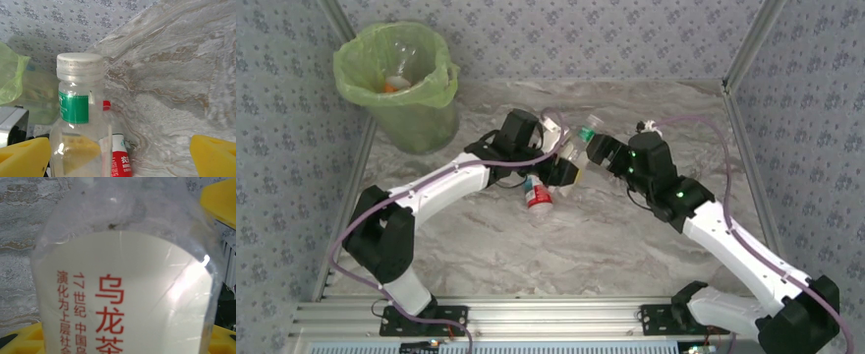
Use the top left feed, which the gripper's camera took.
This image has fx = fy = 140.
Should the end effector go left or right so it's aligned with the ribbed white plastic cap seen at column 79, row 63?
Left.
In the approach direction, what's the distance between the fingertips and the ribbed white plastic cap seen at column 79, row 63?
Approximately 4cm.
